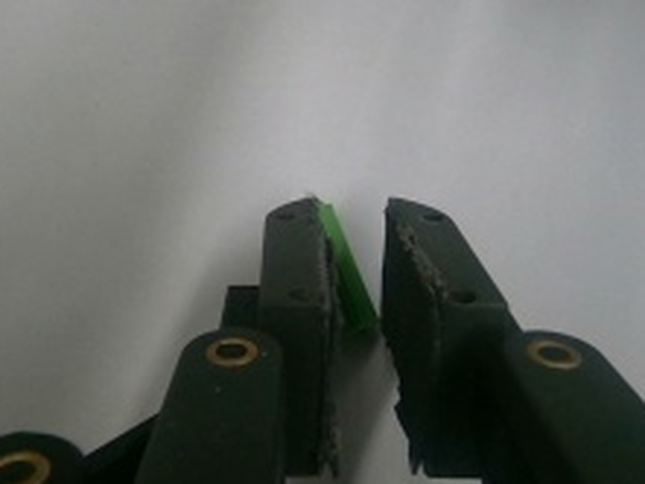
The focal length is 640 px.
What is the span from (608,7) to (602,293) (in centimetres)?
7.4

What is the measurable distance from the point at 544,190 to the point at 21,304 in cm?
10.3

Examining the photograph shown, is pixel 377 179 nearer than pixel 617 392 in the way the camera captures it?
No

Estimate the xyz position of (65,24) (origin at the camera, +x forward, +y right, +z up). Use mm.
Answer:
(131, -55, 46)

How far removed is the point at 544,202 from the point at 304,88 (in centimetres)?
5.5

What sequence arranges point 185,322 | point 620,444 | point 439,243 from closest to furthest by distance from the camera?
point 620,444 < point 439,243 < point 185,322

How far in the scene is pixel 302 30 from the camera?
0.455 feet

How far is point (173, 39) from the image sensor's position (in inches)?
5.24

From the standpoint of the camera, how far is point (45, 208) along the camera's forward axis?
0.380ft

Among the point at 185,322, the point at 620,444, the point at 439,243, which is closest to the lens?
the point at 620,444

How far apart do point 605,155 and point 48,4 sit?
12.4cm

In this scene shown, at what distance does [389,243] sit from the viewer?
0.096m

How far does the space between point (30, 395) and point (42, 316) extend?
13 millimetres

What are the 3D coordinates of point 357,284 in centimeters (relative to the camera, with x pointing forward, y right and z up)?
(10.2, 0.5, -0.7)

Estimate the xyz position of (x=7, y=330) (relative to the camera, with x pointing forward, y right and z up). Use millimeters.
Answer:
(107, -54, -15)

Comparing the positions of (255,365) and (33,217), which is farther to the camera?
(33,217)

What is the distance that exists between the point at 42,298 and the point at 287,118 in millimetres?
59

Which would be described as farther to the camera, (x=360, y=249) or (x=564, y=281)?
(x=564, y=281)

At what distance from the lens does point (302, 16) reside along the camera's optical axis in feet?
0.460

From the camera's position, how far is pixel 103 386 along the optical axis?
106mm

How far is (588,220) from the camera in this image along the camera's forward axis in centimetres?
13.1

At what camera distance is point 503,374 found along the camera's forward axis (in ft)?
0.220

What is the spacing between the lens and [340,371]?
0.103 meters
